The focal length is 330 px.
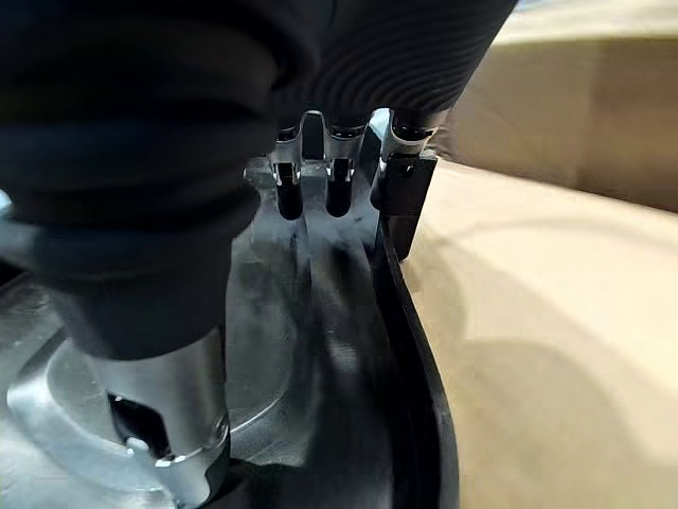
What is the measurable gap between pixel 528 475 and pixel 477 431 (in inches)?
0.60

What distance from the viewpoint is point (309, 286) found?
0.15 metres

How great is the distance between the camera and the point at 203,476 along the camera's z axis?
0.08 m

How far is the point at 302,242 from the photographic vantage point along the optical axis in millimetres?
174

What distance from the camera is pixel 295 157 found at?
5.76 inches

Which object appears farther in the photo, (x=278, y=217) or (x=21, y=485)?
(x=278, y=217)

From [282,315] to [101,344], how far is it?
84 mm

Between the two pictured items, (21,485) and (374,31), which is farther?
(21,485)

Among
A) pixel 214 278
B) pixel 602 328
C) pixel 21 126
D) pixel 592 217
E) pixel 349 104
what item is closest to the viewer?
pixel 21 126

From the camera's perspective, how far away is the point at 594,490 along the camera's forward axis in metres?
0.08

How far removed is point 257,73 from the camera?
0.169 feet

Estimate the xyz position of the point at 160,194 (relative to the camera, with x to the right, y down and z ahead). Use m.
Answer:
(-0.023, -0.011, 0.049)

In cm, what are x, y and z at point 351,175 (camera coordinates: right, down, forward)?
(1.4, -4.4, 15.4)

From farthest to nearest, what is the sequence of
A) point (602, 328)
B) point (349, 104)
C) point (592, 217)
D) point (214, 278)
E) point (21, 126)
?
point (592, 217) > point (602, 328) > point (349, 104) > point (214, 278) > point (21, 126)

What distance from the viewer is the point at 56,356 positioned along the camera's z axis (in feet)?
0.49

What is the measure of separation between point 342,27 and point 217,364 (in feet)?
0.23

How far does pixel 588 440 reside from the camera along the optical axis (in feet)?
0.29

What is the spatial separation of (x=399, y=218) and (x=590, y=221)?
92mm

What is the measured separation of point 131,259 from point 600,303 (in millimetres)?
144

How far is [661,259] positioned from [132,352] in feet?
0.57

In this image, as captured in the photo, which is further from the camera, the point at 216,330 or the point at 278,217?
the point at 278,217

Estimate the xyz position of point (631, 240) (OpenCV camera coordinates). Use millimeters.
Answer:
(127, -13, 136)

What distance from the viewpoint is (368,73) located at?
0.07m
